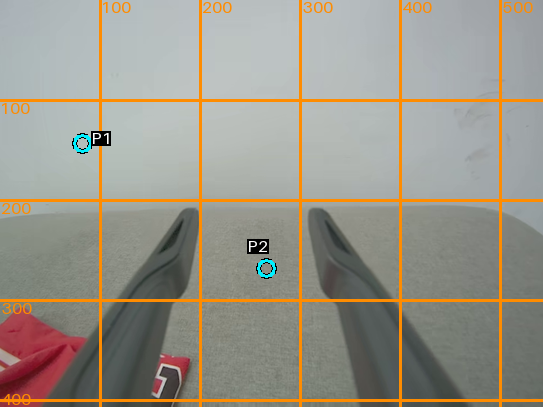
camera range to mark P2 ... 34 cm
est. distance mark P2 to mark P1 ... 62 cm
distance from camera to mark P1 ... 67 cm
